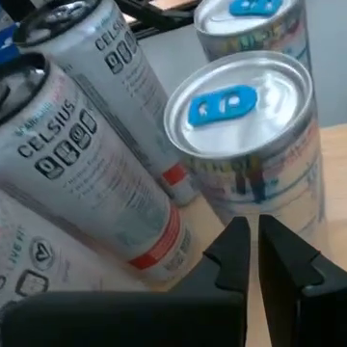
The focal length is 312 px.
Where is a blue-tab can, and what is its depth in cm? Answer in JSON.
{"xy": [248, 145], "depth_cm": 10.2}
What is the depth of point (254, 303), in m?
0.194
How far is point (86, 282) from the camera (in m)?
0.113
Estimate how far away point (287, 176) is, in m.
0.114
